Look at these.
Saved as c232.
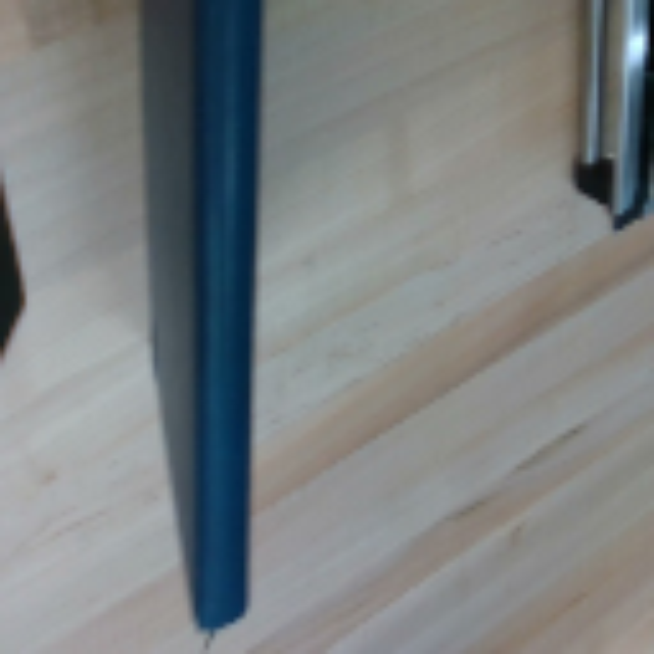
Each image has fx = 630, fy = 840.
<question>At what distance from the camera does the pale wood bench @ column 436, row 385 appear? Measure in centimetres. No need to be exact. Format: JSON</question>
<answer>{"answer_cm": 41}</answer>
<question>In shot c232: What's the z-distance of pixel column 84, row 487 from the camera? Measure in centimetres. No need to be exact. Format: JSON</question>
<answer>{"answer_cm": 34}</answer>
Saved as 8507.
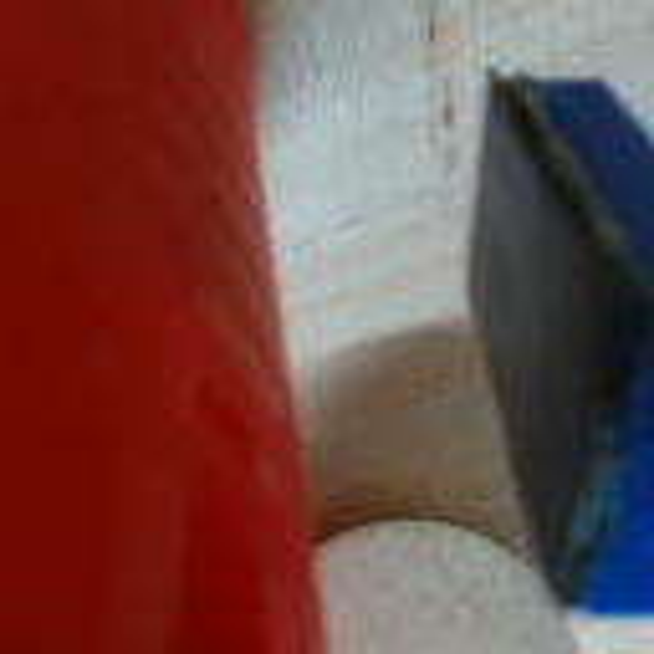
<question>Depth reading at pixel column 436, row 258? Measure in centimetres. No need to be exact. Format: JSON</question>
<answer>{"answer_cm": 12}</answer>
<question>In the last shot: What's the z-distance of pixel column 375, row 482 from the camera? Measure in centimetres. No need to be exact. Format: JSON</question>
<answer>{"answer_cm": 15}</answer>
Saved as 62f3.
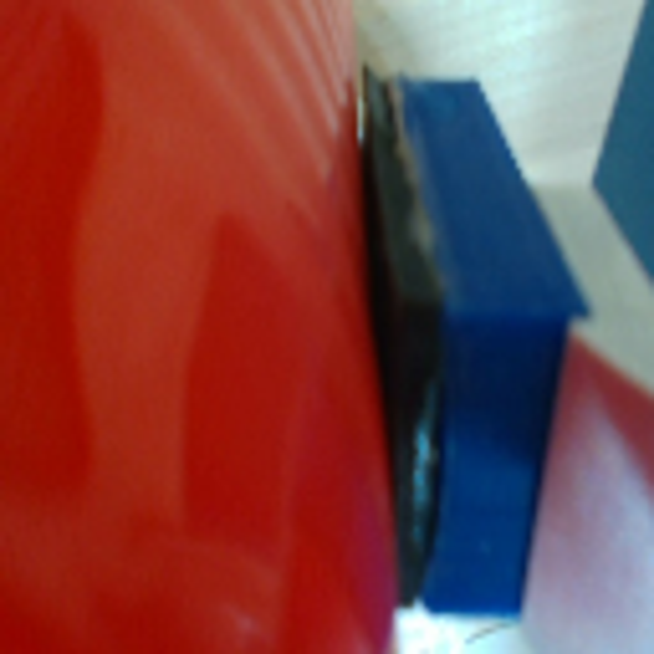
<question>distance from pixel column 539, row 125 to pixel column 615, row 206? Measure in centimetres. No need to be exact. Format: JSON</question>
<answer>{"answer_cm": 5}</answer>
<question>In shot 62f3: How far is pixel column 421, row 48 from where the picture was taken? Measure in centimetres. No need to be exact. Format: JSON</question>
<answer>{"answer_cm": 30}</answer>
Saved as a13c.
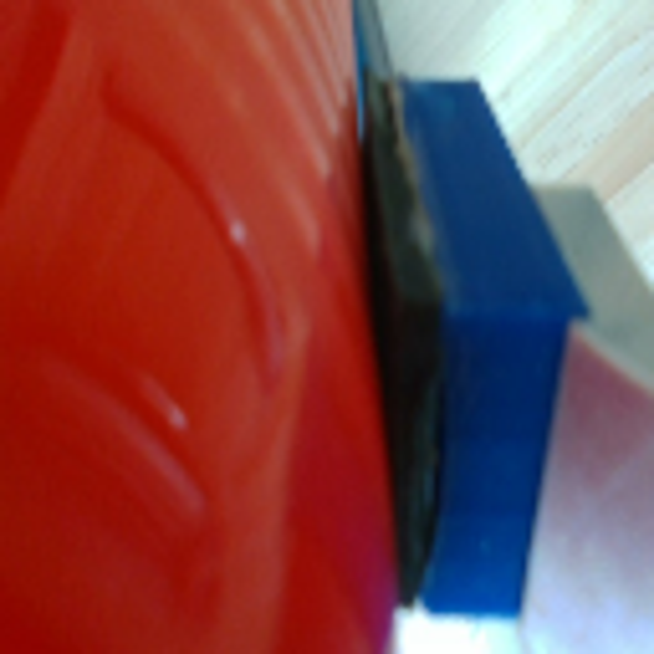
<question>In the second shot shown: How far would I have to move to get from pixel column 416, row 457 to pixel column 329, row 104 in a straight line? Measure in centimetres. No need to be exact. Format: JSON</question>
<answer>{"answer_cm": 7}</answer>
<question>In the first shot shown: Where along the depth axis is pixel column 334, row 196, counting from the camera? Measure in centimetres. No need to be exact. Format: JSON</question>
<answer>{"answer_cm": 34}</answer>
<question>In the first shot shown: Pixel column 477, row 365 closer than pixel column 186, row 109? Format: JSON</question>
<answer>{"answer": false}</answer>
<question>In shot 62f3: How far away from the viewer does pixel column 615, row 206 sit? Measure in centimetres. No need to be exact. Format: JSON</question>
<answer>{"answer_cm": 32}</answer>
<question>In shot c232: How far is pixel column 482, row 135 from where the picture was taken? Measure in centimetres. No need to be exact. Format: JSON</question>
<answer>{"answer_cm": 37}</answer>
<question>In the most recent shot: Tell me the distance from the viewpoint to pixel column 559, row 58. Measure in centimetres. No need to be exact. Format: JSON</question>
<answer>{"answer_cm": 40}</answer>
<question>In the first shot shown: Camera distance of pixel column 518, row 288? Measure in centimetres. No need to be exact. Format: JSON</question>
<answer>{"answer_cm": 41}</answer>
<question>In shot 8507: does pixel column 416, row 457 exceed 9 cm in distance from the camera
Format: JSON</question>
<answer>{"answer": true}</answer>
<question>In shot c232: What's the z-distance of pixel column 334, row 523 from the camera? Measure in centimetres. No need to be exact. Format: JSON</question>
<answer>{"answer_cm": 41}</answer>
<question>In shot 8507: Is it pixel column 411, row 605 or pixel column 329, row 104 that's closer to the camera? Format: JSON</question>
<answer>{"answer": "pixel column 329, row 104"}</answer>
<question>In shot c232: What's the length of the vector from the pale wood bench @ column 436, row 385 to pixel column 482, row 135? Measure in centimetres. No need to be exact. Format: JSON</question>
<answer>{"answer_cm": 12}</answer>
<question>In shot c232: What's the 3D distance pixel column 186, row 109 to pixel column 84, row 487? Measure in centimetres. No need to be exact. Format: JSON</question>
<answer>{"answer_cm": 21}</answer>
